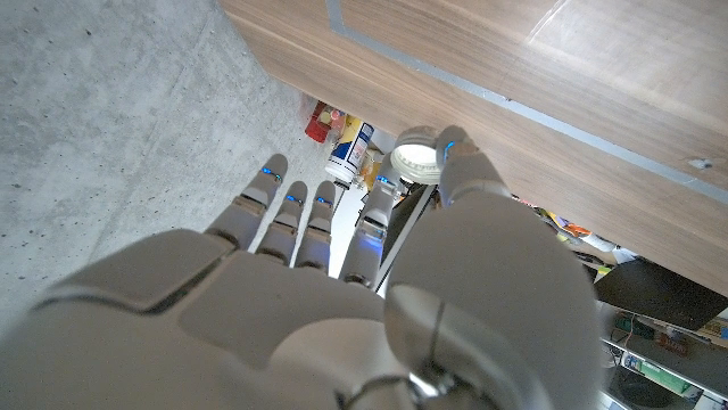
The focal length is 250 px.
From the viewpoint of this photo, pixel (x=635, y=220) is 40.5 centimeters away.
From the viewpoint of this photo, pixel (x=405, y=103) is 41.2 centimeters away.
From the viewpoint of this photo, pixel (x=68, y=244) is 35.9 centimeters away.
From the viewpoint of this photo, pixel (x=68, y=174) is 32.4 centimeters away.
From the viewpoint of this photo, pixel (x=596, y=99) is 24.3 centimeters away.
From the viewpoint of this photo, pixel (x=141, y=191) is 43.1 centimeters away.
